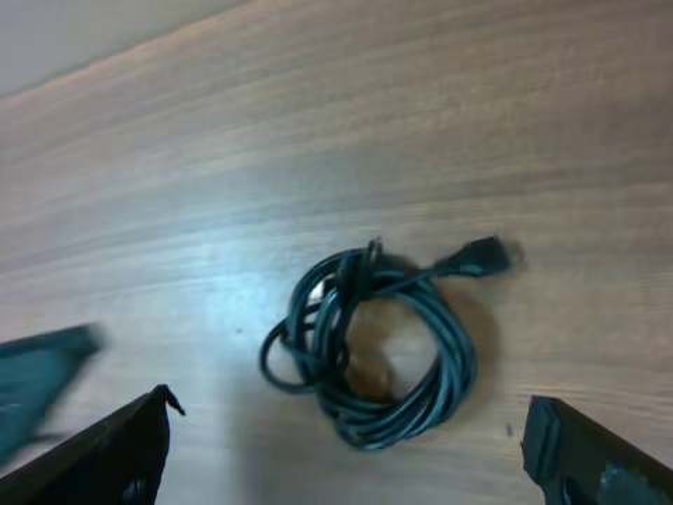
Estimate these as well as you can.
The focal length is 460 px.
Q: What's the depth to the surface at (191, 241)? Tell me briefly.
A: Looks like 39.0 cm.
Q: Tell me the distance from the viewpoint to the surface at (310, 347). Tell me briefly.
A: Close to 29.1 cm.
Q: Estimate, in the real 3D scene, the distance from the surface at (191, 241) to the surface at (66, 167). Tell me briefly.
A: Around 22.5 cm.
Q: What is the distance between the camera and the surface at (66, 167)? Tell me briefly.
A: 50.6 cm.
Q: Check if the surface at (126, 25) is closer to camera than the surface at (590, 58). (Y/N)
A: N.
